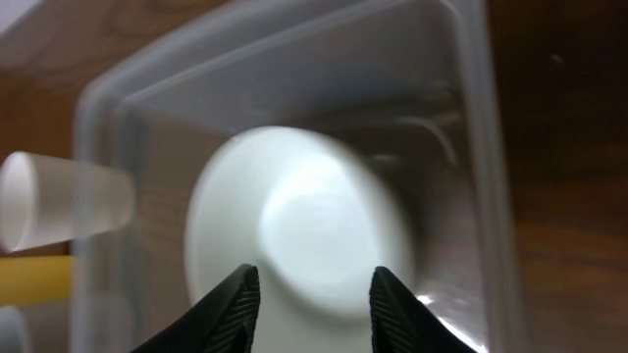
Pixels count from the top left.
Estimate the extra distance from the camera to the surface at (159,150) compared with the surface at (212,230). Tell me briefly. 5.0 inches farther.
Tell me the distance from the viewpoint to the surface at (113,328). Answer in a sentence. I'd say 12.2 inches.
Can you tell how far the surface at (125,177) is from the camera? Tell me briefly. 12.3 inches from the camera.
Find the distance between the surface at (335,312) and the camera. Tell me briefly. Close to 6.1 inches.
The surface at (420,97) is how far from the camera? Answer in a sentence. The surface at (420,97) sits about 6.7 inches away.
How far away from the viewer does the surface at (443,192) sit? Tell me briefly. About 6.4 inches from the camera.
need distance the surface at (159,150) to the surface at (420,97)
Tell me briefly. Just about 9.0 inches.
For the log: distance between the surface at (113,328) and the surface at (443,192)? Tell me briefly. Somewhere around 13.1 inches.
